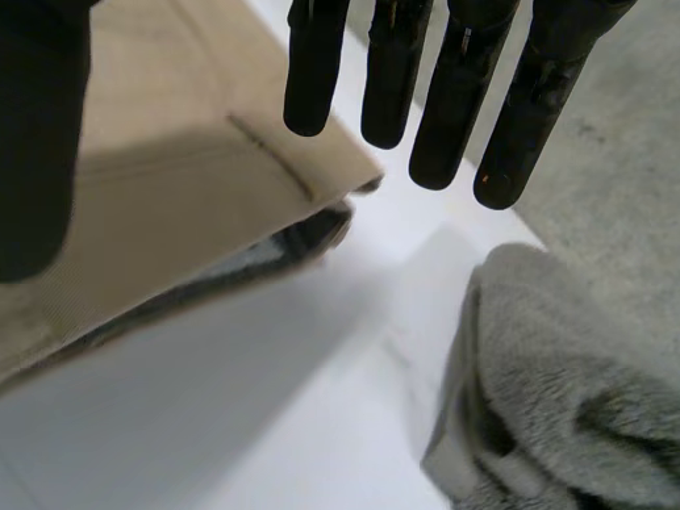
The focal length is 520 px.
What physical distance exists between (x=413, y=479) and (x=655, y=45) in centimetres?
48.1

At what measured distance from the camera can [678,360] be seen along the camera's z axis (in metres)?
0.57

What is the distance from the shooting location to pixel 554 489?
186 mm

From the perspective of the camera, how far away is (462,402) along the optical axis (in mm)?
236

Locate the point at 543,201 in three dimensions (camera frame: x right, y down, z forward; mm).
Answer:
(220, -58, 573)

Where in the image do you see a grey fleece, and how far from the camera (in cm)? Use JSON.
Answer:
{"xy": [591, 419], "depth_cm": 17.6}

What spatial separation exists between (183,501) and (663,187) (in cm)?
54.5

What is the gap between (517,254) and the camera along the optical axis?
1.074 ft

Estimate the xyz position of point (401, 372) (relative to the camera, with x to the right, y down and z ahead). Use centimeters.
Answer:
(2.8, 5.4, 24.0)

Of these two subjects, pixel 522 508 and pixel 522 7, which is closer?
pixel 522 508

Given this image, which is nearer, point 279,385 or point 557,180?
point 279,385

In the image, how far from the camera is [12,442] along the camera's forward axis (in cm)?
11.7

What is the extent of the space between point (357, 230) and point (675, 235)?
0.40 meters

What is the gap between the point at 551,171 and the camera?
0.56 metres

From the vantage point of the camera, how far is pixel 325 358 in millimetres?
211

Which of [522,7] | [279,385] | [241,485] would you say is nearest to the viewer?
[241,485]

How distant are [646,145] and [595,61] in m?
0.10

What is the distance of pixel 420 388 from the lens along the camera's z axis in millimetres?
243
